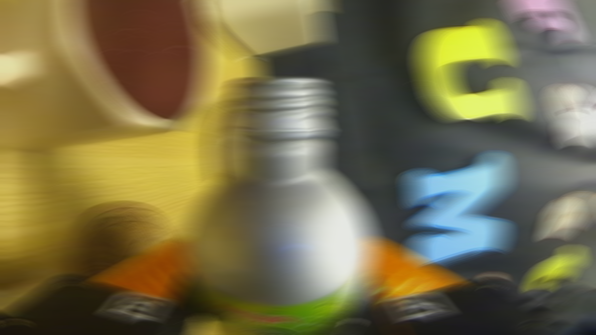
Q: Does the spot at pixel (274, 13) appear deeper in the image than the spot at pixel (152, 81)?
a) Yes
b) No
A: a)
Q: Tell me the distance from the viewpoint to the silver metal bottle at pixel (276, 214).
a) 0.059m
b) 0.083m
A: b)
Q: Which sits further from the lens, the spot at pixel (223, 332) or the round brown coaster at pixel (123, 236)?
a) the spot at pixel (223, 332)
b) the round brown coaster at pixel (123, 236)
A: b)
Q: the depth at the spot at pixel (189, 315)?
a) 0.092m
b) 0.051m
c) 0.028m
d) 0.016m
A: a)
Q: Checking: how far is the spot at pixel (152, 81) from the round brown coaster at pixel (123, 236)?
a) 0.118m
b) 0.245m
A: a)
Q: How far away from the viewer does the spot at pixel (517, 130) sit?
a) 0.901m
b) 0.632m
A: b)
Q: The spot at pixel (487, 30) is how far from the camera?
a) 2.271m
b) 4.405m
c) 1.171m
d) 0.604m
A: d)
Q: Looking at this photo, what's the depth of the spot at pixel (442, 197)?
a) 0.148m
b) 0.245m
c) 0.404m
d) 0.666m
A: d)
